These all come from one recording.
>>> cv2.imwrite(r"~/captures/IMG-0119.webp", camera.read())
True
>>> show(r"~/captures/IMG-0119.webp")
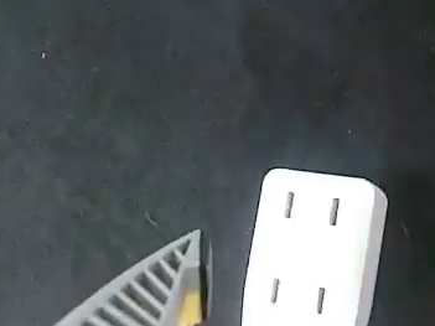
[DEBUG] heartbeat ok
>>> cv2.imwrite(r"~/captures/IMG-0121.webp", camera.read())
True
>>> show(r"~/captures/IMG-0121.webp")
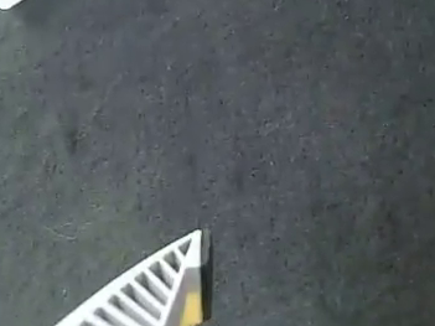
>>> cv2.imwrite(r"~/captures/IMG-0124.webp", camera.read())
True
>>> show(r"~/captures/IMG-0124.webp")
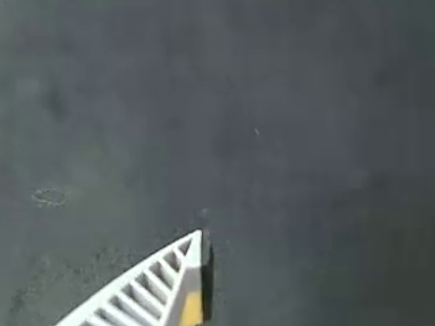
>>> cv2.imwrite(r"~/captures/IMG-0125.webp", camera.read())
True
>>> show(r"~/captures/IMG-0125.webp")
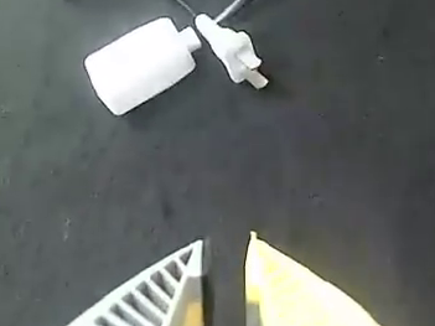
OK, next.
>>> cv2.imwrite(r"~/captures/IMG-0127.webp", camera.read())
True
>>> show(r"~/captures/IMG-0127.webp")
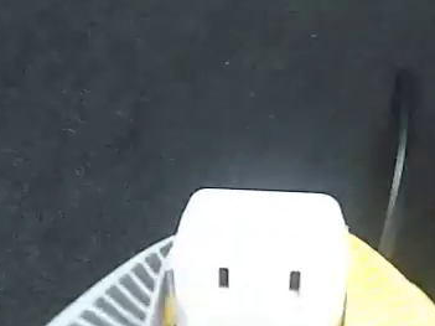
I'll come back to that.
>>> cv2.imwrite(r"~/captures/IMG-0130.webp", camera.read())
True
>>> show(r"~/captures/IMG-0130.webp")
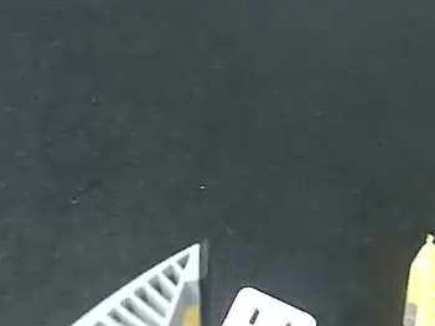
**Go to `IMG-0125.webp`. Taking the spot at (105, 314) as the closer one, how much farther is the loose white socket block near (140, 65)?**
About 17.9 centimetres

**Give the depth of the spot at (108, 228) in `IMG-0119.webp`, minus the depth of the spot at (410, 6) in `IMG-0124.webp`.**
3.2 centimetres

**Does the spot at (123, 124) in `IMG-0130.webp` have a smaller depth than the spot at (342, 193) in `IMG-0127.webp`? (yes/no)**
No

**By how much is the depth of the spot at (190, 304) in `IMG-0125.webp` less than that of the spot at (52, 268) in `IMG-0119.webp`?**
10.2 centimetres

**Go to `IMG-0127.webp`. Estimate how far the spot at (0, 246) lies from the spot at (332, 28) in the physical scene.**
About 13.4 centimetres

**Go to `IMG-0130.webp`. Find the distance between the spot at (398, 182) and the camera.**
About 29.0 centimetres

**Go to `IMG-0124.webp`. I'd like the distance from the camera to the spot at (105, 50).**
About 21.4 centimetres

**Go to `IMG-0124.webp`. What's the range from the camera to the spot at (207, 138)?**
About 19.0 centimetres

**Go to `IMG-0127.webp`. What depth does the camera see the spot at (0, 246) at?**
About 19.2 centimetres

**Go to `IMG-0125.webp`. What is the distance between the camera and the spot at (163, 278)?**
About 11.9 centimetres

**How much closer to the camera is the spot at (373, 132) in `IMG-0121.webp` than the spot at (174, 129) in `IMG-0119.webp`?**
3.8 centimetres

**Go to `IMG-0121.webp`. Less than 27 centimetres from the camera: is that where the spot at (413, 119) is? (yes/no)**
Yes

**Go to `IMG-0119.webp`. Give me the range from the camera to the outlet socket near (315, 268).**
About 14.2 centimetres

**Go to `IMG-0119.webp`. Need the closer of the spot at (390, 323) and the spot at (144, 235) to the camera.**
The spot at (390, 323)

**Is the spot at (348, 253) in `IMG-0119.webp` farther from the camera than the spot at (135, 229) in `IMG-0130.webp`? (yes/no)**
No

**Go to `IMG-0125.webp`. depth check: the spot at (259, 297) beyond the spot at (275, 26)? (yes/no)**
No

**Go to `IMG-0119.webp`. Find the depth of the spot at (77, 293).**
About 21.1 centimetres

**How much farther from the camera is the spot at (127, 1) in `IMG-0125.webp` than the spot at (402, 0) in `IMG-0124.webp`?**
17.5 centimetres

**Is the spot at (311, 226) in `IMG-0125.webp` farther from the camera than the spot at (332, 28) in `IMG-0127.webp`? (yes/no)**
Yes

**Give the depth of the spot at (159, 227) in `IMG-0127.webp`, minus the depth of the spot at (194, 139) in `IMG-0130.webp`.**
-10.8 centimetres

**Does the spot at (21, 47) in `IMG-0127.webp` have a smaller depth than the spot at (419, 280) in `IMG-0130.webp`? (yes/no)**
No

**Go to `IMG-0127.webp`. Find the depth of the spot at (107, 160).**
About 19.1 centimetres

